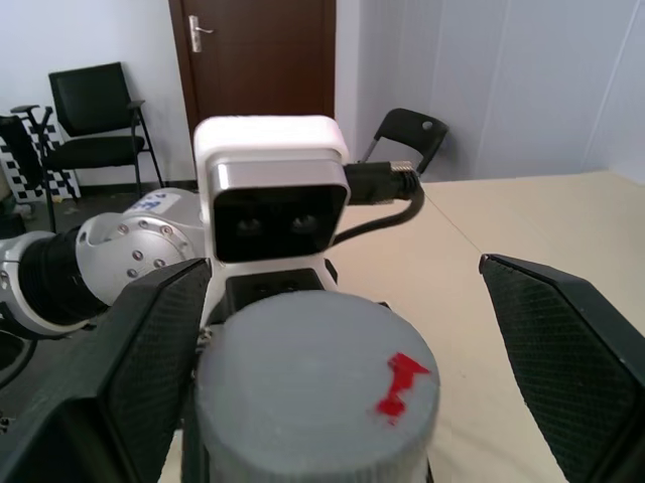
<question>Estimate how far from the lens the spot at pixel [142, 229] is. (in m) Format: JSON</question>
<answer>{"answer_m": 0.206}</answer>
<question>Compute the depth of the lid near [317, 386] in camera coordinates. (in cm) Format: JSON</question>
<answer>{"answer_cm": 7.0}</answer>
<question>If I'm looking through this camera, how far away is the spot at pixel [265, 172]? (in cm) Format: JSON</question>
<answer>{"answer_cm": 11.3}</answer>
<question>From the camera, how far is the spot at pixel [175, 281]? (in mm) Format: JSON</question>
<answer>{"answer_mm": 80}</answer>
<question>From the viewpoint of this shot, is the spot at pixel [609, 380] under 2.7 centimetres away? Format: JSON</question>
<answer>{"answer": false}</answer>
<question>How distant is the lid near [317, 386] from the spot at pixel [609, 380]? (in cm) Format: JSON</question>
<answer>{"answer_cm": 4.5}</answer>
